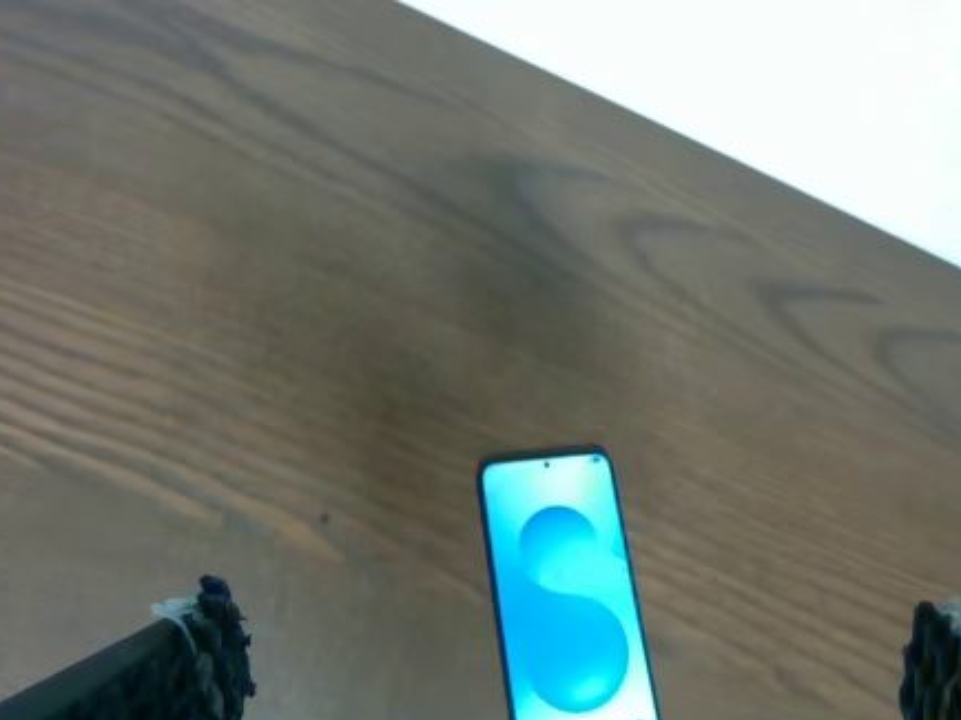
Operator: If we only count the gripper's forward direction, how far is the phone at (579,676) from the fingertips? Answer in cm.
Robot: 18.8 centimeters.
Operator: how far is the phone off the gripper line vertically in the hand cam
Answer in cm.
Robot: 20.8 centimeters down.
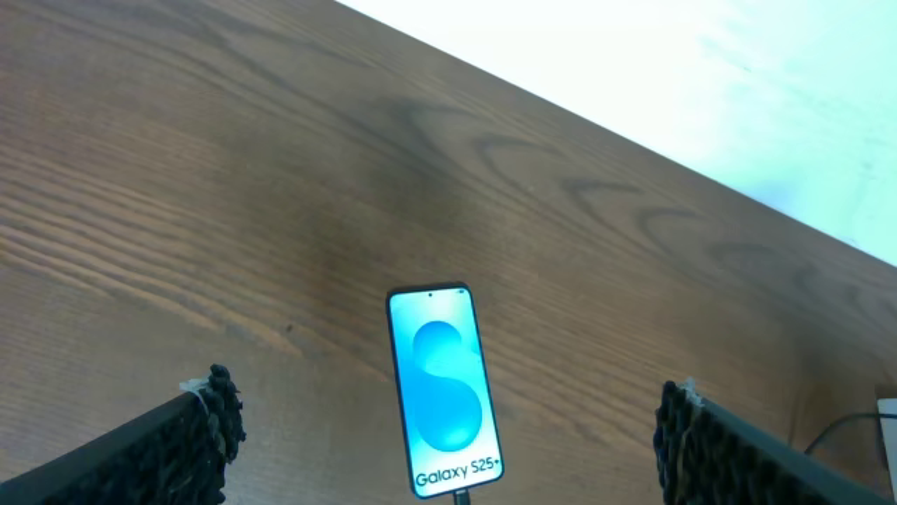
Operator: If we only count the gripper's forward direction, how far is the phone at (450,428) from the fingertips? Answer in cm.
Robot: 18.8 centimeters.
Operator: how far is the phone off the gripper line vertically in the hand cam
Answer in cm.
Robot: 20.8 centimeters down.
